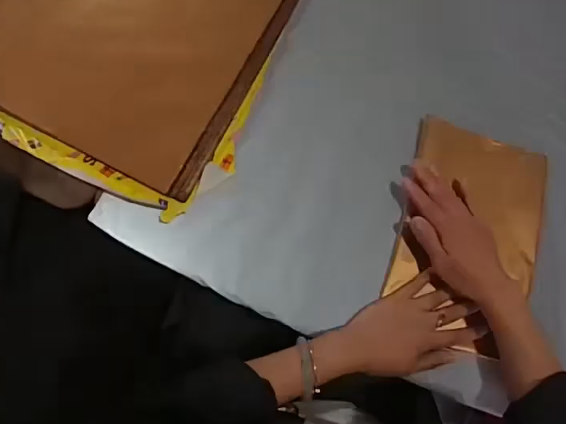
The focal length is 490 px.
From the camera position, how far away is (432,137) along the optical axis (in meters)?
0.575

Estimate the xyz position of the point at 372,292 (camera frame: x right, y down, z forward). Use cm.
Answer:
(10.1, 8.8, 53.2)

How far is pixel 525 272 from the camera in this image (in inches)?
20.40

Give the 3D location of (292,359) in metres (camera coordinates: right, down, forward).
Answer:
(0.013, 0.138, 0.450)

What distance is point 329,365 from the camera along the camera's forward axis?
455mm

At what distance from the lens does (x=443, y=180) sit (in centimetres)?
54.2

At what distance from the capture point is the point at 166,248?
1.784 ft

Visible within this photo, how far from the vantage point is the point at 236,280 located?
53.5cm

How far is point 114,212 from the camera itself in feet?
1.808

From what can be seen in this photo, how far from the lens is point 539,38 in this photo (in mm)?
650

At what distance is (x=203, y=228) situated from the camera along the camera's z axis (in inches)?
21.56

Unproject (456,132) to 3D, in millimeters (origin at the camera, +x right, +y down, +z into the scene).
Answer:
(221, -92, 585)
